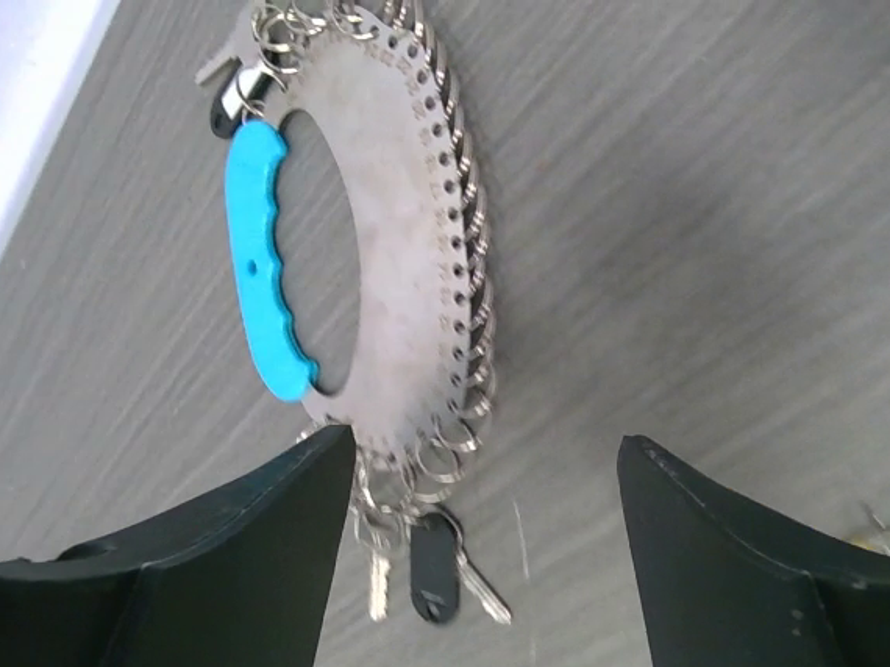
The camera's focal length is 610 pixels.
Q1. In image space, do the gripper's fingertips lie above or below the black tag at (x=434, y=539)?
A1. above

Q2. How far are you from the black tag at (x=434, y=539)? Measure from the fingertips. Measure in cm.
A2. 9.7 centimeters

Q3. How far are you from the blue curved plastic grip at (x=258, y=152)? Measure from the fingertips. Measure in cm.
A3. 17.7 centimeters

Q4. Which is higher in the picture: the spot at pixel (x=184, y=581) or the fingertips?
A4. the fingertips

